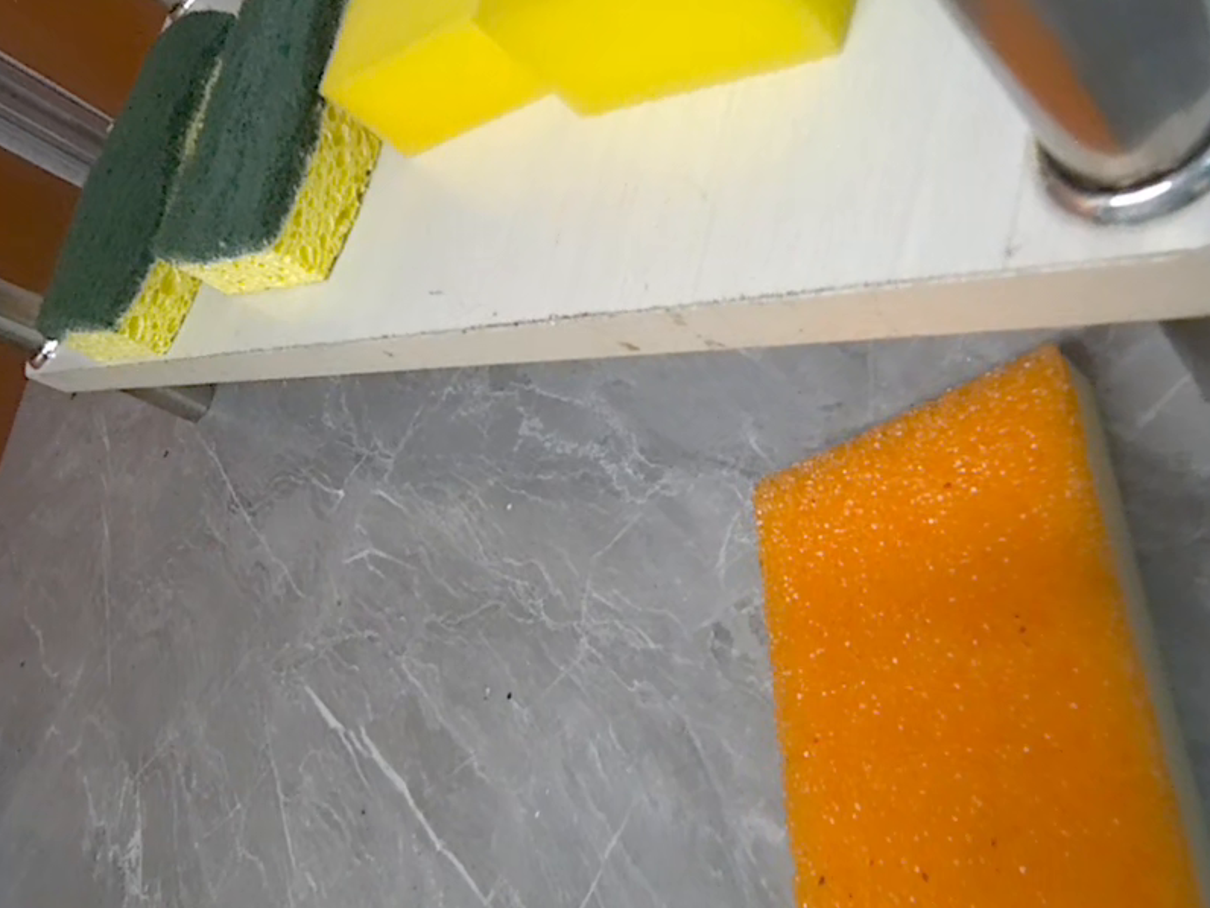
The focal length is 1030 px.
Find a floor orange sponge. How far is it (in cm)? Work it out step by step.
Location: (985, 794)
Opposite edges: (783, 768), (1170, 728)
Span in the image = √((1170 - 783)² + (768 - 728)²) = 389 px
Real span ≈ 6.9 cm
Distance from the camera = focal length × real span / span in the image = 1030 × 6.9 / 389 = 18.3 cm
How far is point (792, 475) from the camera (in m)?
0.21
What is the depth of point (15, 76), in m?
0.74
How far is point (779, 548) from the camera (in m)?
0.21
